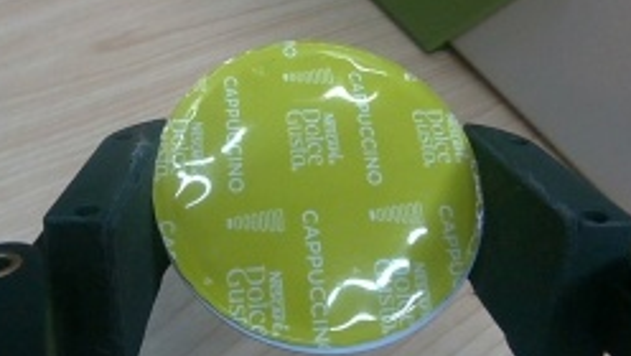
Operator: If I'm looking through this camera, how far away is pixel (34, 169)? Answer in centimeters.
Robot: Around 17.1 centimeters.
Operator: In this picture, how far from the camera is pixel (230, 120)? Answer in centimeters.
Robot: The camera is 9.4 centimeters from pixel (230, 120).
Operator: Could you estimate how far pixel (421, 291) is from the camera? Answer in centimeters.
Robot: Estimated at 8.6 centimeters.
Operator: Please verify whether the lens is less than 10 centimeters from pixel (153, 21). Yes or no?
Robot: No
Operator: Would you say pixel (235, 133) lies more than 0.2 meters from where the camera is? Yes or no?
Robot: No
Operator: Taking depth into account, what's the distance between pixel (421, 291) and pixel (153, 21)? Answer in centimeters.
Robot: My estimate is 17.2 centimeters.
